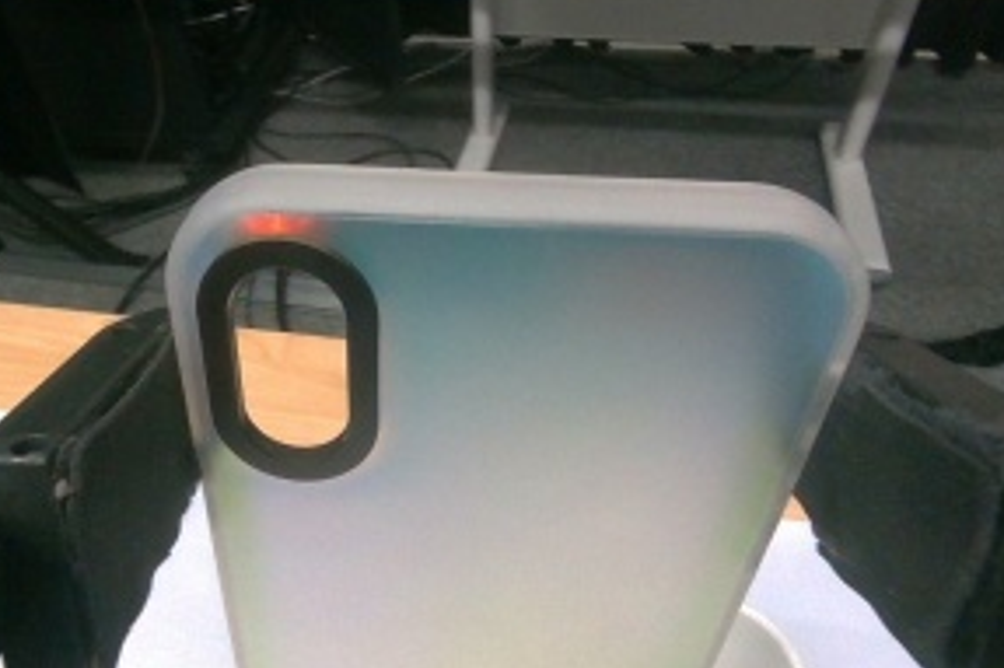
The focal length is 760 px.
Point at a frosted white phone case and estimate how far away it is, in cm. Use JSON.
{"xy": [488, 568], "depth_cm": 9.2}
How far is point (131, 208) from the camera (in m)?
1.584
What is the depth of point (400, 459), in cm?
8.4
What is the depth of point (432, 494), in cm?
8.7
